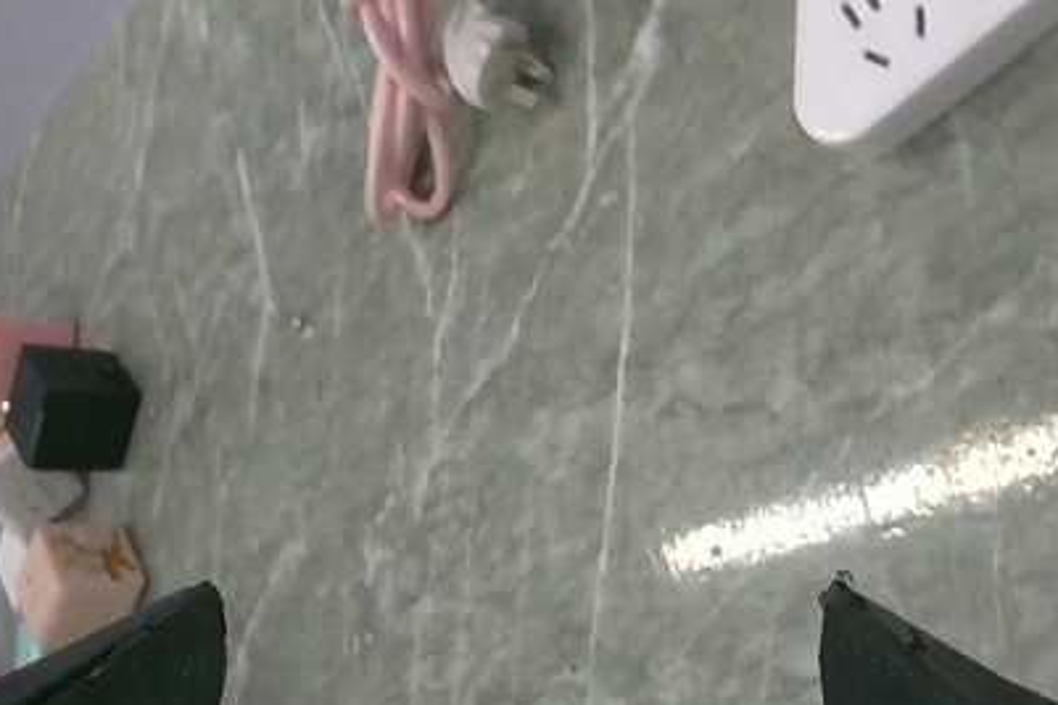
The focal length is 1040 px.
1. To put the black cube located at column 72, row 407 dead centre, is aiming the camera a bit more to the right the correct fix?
No
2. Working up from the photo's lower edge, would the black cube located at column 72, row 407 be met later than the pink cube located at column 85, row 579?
Yes
